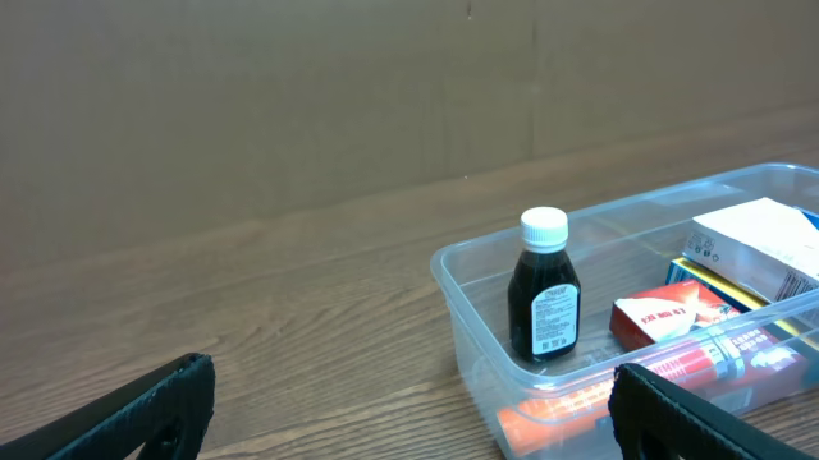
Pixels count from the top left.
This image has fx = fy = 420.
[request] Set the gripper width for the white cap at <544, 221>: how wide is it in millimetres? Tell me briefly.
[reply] Close to 28 mm.
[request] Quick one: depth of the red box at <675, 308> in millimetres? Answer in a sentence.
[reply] It's 298 mm away.
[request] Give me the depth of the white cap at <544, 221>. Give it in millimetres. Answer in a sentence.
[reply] That's 268 mm.
